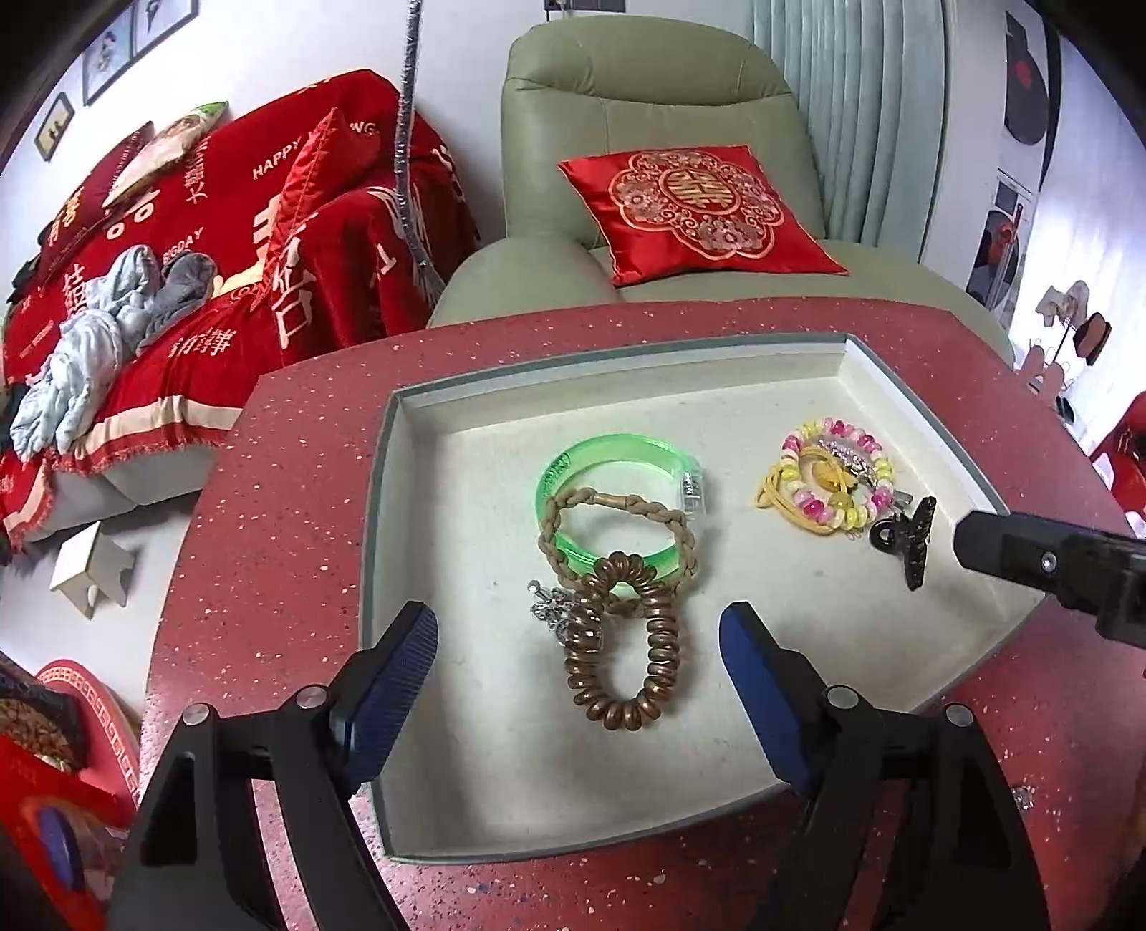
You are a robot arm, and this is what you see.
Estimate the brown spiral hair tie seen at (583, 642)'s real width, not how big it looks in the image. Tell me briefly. Just about 3.9 centimeters.
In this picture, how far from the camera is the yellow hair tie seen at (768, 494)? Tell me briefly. Depth: 19.1 centimeters.
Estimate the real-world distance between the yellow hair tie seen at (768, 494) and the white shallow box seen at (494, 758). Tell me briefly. Around 16.0 centimeters, point to point.
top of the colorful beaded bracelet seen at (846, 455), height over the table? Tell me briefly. Its top is 2.1 centimeters up.
